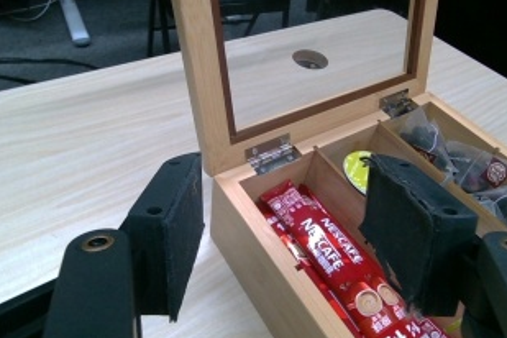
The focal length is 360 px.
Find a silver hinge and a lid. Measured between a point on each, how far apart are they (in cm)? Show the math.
Silver hinge: at (274, 153), depth ≈ 25.4 cm
Lid: at (250, 77), depth ≈ 23.3 cm
Difference in the image plane ≈ 5.2 cm
Depth difference = 25.4 - 23.3 = 2.1 cm
Distance = √(difference in the image plane² + depth difference²) = √(5.2² + 2.1²) = 5.6 cm
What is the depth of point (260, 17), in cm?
22.8
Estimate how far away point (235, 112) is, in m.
0.232
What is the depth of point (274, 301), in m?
0.216
